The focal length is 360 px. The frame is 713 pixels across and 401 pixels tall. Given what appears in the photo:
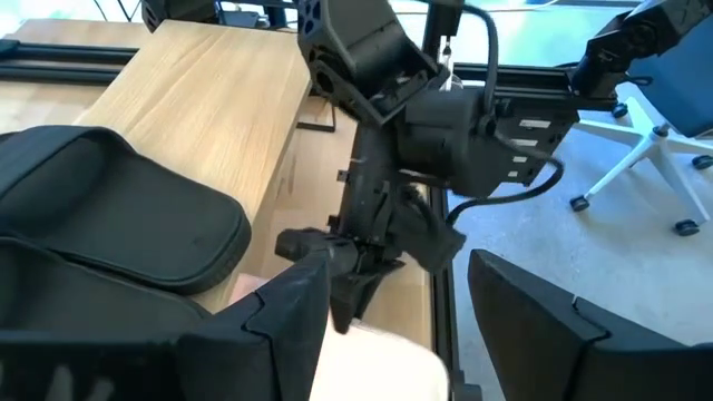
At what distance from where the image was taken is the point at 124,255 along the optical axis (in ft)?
0.777

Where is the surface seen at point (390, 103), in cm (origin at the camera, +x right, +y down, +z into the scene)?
(2.3, -7.4, 26.5)

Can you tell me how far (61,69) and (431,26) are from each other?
600 millimetres

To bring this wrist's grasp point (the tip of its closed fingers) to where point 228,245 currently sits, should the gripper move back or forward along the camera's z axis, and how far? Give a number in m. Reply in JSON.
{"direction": "forward", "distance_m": 0.134}

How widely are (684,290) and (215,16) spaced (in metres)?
1.588

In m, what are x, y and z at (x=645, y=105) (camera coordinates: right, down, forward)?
(1.195, -0.413, 1.490)

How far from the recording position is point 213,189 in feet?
0.887

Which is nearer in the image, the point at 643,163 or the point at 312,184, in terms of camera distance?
the point at 312,184

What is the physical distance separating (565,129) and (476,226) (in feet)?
2.643

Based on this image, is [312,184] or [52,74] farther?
[52,74]

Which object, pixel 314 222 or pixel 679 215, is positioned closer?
pixel 314 222

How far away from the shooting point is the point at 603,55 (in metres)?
0.482

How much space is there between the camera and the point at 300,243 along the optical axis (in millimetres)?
260

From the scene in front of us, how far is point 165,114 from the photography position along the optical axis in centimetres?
33.7

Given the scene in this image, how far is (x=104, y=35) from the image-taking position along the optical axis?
65.8cm

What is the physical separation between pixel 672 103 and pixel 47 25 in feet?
4.993

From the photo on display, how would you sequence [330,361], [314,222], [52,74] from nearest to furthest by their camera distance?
[330,361]
[314,222]
[52,74]

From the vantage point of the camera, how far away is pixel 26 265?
0.766 feet

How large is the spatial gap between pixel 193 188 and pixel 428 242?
185mm

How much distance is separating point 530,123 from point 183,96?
49.2cm

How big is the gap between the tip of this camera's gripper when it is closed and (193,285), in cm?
16.8

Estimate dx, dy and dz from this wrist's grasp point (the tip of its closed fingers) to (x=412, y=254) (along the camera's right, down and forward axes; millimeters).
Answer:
(34, 23, 188)

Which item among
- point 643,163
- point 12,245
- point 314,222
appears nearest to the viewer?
point 12,245

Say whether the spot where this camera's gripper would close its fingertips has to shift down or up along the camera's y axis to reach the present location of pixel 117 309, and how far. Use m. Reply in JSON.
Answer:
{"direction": "down", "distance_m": 0.044}

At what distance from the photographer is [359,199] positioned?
29.8 cm

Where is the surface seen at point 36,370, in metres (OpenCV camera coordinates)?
(-0.032, 0.016, 0.035)

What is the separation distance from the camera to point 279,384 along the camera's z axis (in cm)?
6.2
